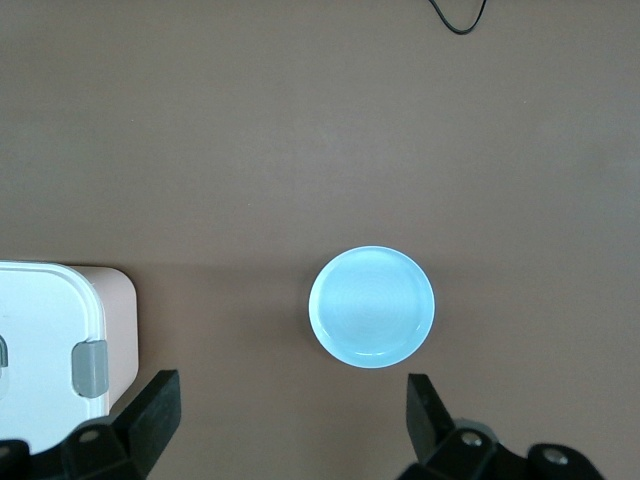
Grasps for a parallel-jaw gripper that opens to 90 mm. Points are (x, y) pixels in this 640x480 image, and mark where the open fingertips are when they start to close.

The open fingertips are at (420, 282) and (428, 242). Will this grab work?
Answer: No

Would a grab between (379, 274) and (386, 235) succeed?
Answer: Yes

